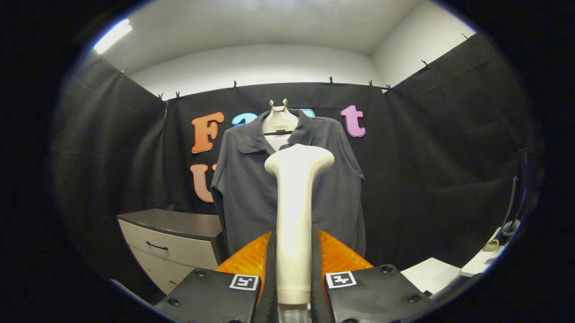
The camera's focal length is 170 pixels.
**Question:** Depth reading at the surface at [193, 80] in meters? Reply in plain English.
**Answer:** 1.40 m or so.

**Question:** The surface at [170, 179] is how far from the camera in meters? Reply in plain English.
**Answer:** It's about 1.18 m away.

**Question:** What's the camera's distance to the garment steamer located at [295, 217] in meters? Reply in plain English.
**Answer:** The depth is 0.13 m.

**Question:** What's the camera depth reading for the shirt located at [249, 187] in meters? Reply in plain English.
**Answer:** I'd say 0.50 m.

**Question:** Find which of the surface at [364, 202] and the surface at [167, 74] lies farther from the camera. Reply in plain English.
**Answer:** The farther one is the surface at [167, 74].

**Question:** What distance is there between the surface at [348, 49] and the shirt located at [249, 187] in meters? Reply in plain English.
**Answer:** About 2.51 m.

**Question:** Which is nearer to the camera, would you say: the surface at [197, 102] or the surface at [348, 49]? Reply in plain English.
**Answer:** The surface at [197, 102] is closer to the camera.

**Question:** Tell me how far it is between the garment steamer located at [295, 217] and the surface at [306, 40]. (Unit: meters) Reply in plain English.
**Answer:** About 2.46 m, straight-line.

